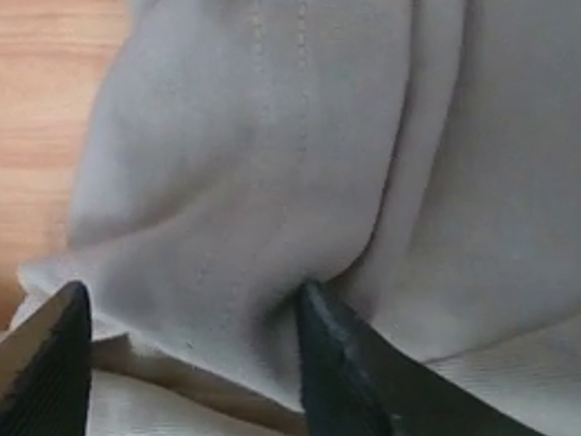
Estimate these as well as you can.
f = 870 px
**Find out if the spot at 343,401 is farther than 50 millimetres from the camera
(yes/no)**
yes

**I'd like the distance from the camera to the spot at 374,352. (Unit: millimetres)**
The camera is 109 millimetres from the spot at 374,352.

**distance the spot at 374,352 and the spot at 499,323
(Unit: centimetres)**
~5.0 centimetres

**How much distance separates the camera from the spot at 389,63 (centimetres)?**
The depth is 13.5 centimetres.

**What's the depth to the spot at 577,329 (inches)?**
The depth is 5.8 inches.

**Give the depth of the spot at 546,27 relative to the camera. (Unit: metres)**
0.132 metres from the camera.

